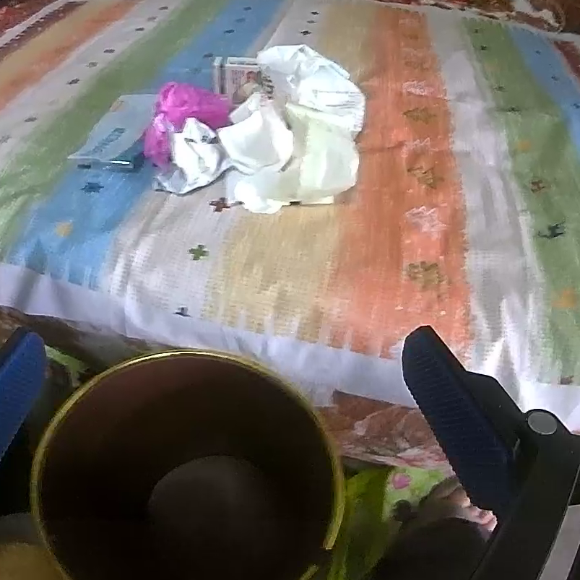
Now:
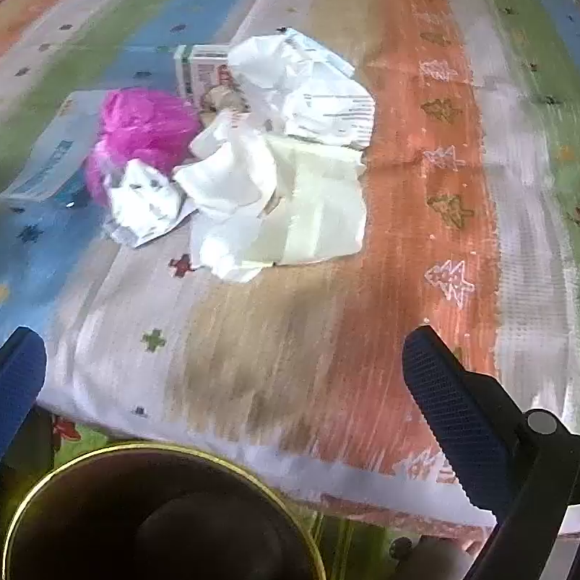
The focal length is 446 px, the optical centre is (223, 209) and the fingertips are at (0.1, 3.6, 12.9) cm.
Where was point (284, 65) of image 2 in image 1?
[299, 63]
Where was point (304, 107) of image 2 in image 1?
[312, 97]
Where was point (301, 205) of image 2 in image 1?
[311, 151]
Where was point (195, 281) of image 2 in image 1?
[230, 213]
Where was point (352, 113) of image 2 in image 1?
[348, 104]
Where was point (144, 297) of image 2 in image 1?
[190, 225]
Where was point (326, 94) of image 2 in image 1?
[329, 90]
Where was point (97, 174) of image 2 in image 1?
[156, 138]
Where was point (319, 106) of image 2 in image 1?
[323, 98]
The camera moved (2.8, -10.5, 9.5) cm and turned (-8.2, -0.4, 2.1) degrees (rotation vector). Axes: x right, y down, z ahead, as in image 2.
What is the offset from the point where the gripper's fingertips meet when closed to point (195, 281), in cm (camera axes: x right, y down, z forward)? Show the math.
Match in image 1: (230, 213)
Lens distortion: small
With the camera's turn undone = (230, 213) rotated by (8.2, 0.4, -2.1) degrees = (232, 148)
Shift in y = 148 - 281 = -133 px
Pixels from centre = 148 - 209 = -61 px
Depth = (focal length × move down - pixels from centre × move ahead) / shift = (446 × (-10.5) - (-61) × 9.5) / (-133) = (-4683 - (-579.5)) / (-133) = -4103.5 / (-133) = 30.9 cm
Right of the camera = (x - centre x) × depth / focal length = (195 - 223) × 30.9 / 446 = -1.9 cm
Down from the camera = (y - centre y) × depth / focal length = (281 - 209) × 30.9 / 446 = 5.0 cm
Offset = (right, down, depth) - fingertips = (-1.9, 5.0, 30.9) - (0.1, 3.6, 12.9) = (-2.0, 1.4, 18.0) cm
Between the fingers? no
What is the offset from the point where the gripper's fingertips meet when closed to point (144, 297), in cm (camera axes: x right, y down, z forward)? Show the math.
Match in image 1: (190, 225)
Lens distortion: small
With the camera's turn undone = (190, 225) rotated by (8.2, 0.4, -2.1) degrees = (192, 162)
Shift in y = 162 - 297 = -135 px
Pixels from centre = 162 - 209 = -47 px
Depth = (focal length × move down - pixels from centre × move ahead) / shift = (446 × (-10.5) - (-47) × 9.5) / (-135) = (-4683 - (-446.5)) / (-135) = -4236.5 / (-135) = 31.4 cm
Right of the camera ≈ -5.7 cm
Down from the camera ≈ 6.4 cm
Offset = (right, down, depth) - fingertips = (-5.7, 6.4, 31.4) - (0.1, 3.6, 12.9) = (-5.8, 2.8, 18.5) cm
Between the fingers? no
